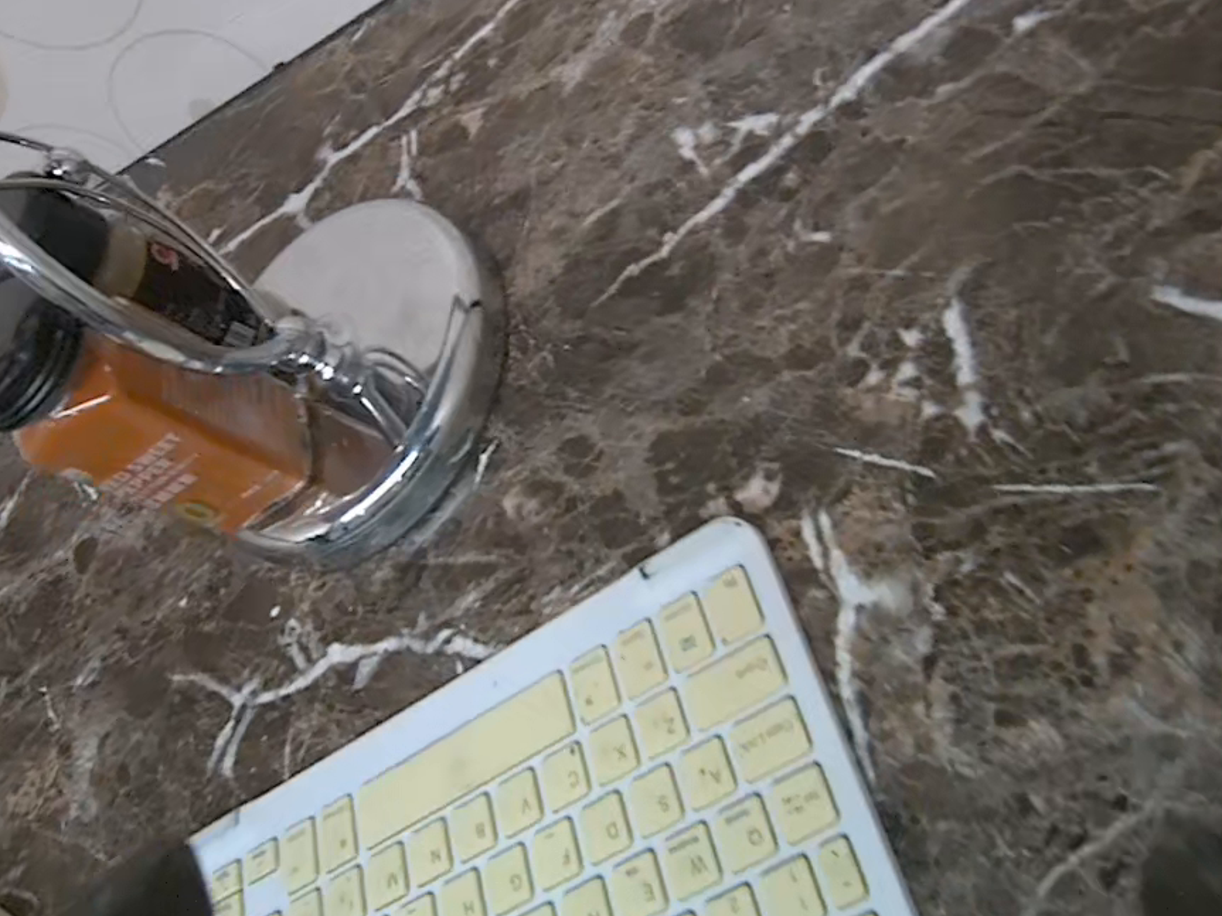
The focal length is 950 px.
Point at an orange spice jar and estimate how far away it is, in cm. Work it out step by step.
Position in the image: (181, 442)
Edges: (122, 501), (170, 365)
Size in pixels = sqrt((170 - 122)**2 + (501 - 365)**2) = 144 px
Real size ~ 4.7 cm
Depth = focal length * real size / size in pixels = 950 * 4.7 / 144 = 31.0 cm
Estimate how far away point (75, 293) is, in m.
0.268
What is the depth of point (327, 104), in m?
0.487
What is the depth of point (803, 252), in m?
0.318
